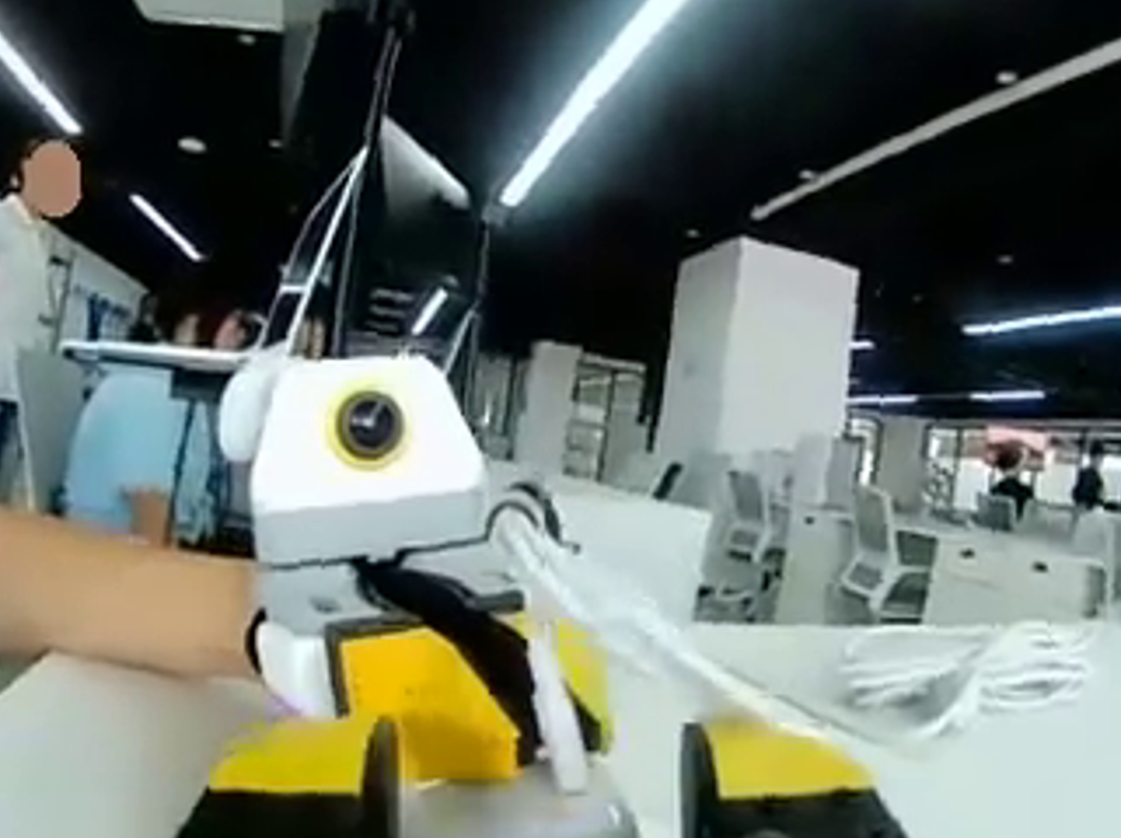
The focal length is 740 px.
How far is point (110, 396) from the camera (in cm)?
142.6
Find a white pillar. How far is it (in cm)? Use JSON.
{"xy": [766, 312], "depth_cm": 491.4}
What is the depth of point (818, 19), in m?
2.73
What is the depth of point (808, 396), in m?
4.86
